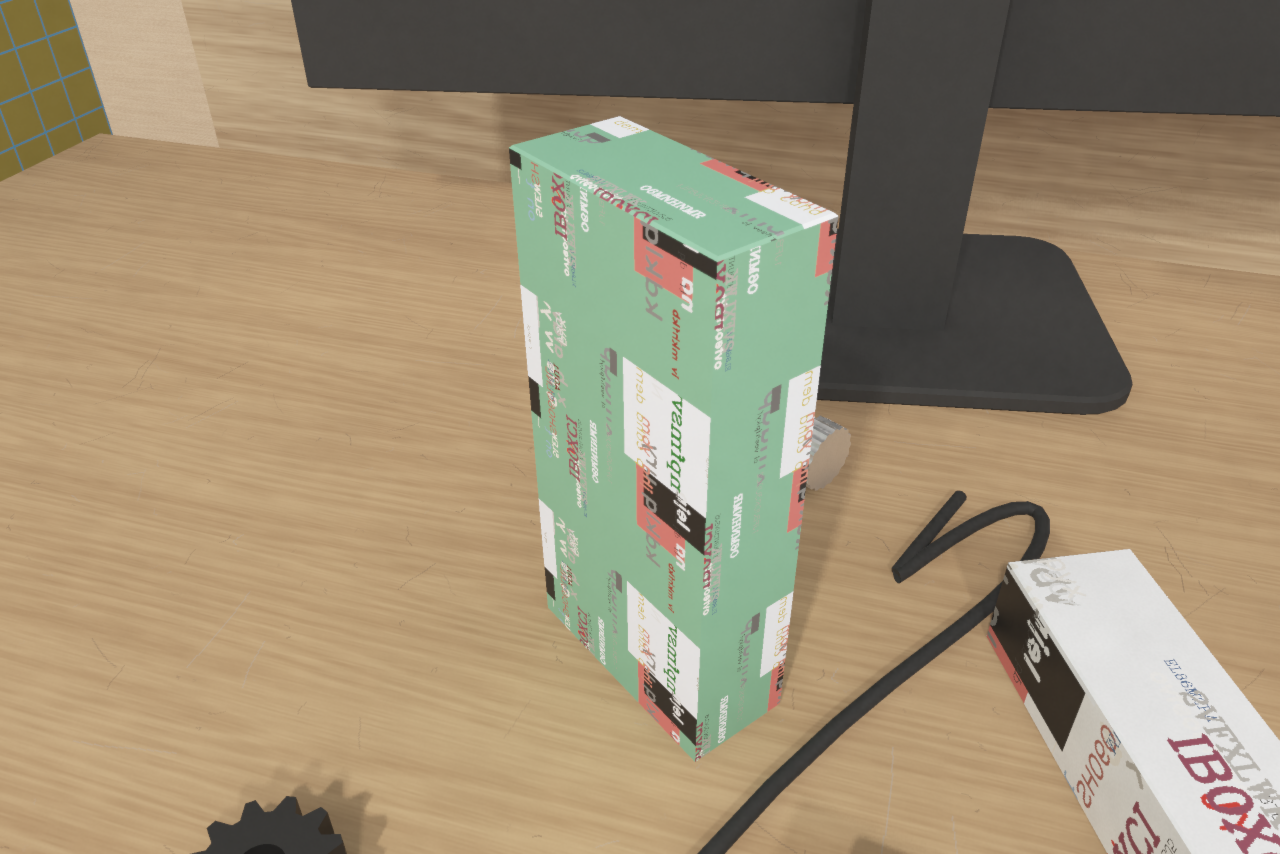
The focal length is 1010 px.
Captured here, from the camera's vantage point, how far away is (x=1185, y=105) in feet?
1.48

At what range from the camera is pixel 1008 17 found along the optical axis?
0.44 metres

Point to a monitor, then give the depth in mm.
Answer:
[897,148], 450 mm

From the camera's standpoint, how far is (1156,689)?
288 mm

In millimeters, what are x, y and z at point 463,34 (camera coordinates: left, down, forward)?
(82, -182, 466)

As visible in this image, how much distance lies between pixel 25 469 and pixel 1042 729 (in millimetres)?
415

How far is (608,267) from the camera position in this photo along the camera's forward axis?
0.804 ft

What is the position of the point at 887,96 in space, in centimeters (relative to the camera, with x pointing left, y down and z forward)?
(-10.7, -14.3, 43.7)

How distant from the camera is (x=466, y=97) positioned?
815 millimetres

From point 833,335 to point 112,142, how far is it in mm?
568

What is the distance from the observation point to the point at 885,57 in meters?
0.43

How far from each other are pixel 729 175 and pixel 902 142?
233mm

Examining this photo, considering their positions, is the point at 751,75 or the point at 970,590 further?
the point at 751,75

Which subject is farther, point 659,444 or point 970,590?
point 970,590

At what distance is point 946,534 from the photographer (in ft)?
1.27

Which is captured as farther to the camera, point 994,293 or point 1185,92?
point 994,293

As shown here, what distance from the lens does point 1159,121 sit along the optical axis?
2.212ft

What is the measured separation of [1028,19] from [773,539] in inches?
11.55
